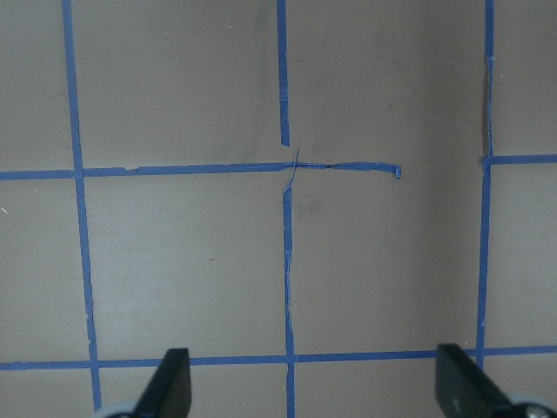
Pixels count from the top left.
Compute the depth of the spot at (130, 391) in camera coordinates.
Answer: 509 mm.
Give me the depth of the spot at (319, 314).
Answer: 499 mm.
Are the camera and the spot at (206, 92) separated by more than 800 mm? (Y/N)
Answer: N.
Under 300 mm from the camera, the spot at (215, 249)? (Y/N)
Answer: N.
